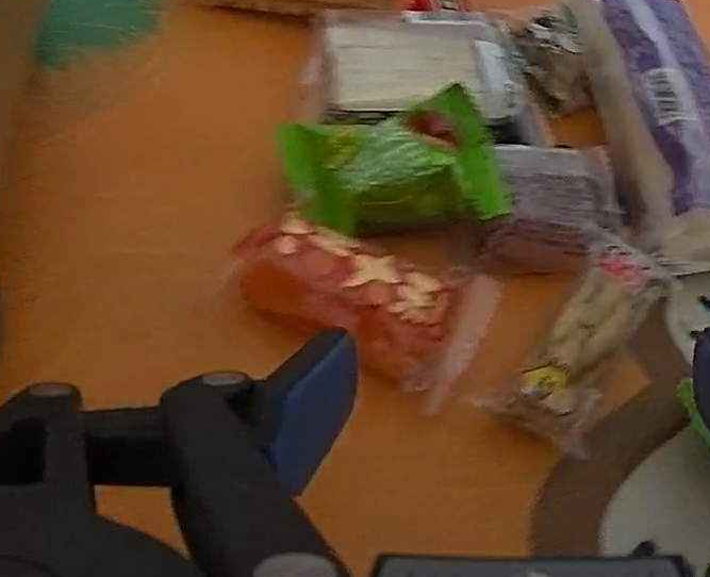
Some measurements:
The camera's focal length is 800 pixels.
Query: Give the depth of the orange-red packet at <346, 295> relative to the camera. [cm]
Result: 19.4
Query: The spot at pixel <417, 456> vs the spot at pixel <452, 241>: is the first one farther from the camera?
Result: no
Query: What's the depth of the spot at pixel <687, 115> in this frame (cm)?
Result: 23.3
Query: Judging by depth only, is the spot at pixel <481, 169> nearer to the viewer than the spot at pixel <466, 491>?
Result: no
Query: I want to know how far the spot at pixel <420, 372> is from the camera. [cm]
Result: 19.6
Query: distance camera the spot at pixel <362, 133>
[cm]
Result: 22.3
